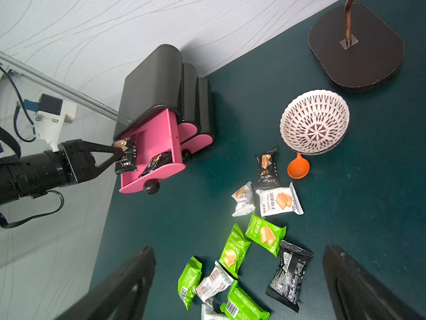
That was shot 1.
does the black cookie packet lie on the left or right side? right
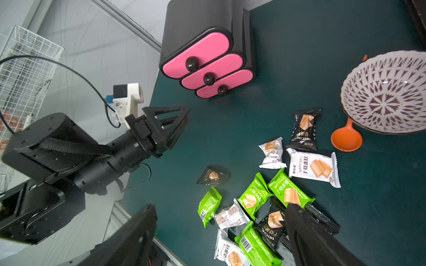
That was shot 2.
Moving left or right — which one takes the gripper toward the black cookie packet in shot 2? right
